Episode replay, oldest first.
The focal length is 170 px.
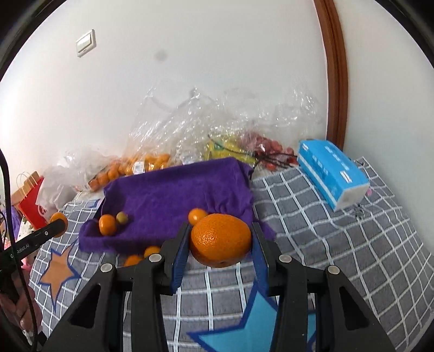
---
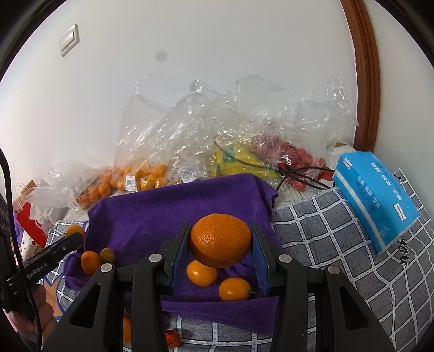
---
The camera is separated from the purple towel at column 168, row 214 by 28.6 cm.
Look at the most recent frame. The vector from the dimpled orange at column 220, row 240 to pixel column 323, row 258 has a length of 16.0 cm.
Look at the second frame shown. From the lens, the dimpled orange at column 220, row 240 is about 9.4 cm away.
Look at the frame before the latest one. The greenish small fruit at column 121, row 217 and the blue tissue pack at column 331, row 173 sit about 40.2 cm from each other.
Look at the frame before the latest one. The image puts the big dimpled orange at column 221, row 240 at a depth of 9.4 cm.
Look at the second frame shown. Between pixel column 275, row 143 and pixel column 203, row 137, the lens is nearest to pixel column 275, row 143.
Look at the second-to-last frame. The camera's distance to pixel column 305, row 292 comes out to 5.2 cm.
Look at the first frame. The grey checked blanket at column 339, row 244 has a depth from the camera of 18.1 cm.
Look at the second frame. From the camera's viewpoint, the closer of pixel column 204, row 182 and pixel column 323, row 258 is pixel column 323, row 258.
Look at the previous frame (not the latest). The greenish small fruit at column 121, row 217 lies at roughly 29.3 cm from the camera.
